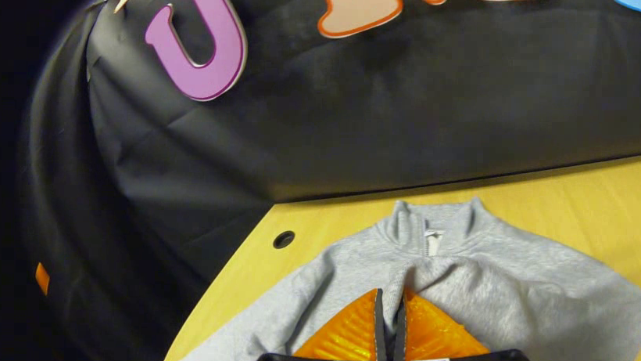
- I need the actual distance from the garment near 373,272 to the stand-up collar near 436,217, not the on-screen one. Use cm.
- 14.5cm
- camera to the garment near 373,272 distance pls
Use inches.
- 12.6in
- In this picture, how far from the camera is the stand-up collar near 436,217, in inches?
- 14.4in
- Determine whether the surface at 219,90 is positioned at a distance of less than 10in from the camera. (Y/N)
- N
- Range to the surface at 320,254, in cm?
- 38.1cm
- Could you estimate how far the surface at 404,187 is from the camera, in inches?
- 18.9in
